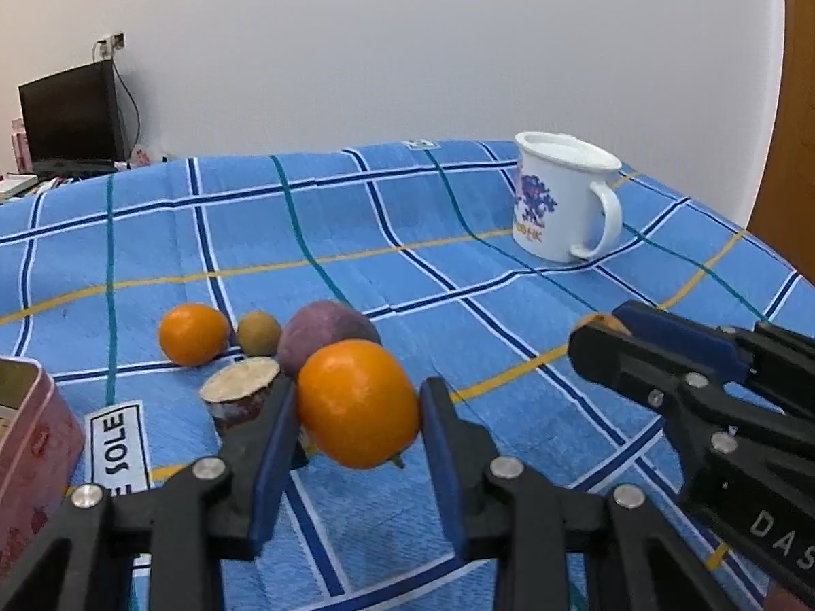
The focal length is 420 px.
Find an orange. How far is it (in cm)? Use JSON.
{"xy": [357, 397], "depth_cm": 10.9}
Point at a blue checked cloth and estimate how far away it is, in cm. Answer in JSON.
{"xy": [357, 603], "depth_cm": 11.7}
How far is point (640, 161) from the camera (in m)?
1.049
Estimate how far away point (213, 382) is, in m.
0.172
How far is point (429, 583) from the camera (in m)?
0.124
